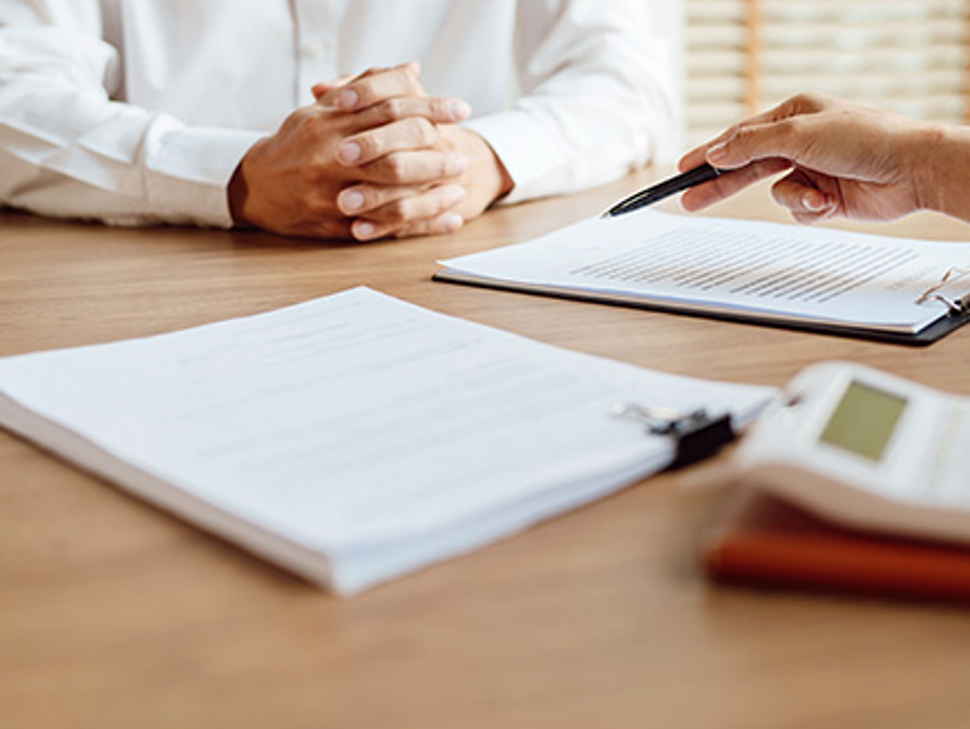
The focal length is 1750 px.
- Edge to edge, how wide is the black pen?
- 1.0 cm.
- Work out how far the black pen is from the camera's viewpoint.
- 98.9 cm.
